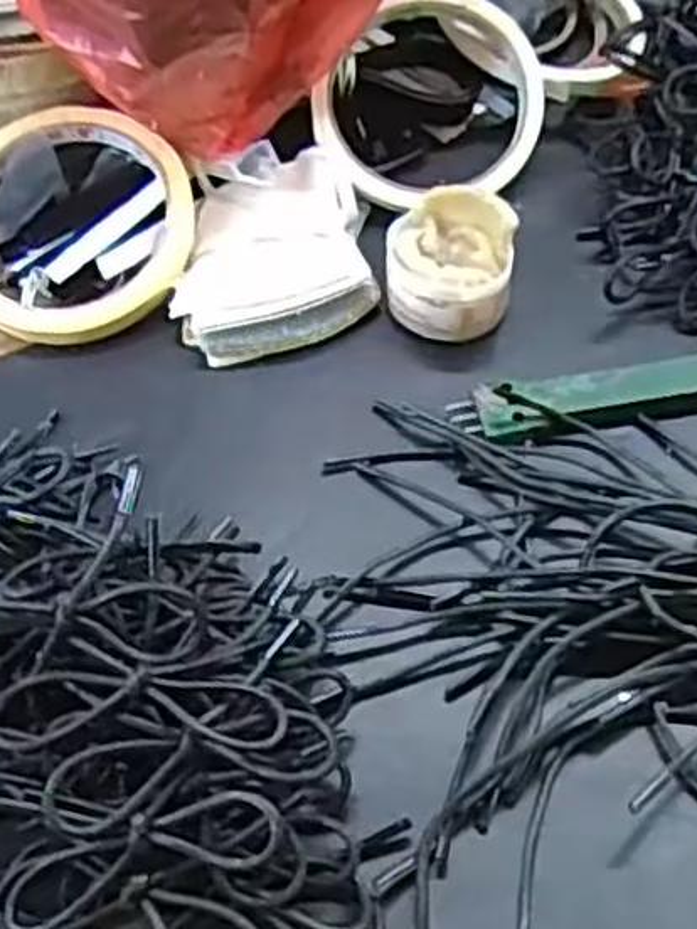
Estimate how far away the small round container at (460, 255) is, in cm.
40.0
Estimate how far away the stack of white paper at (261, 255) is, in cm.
42.0
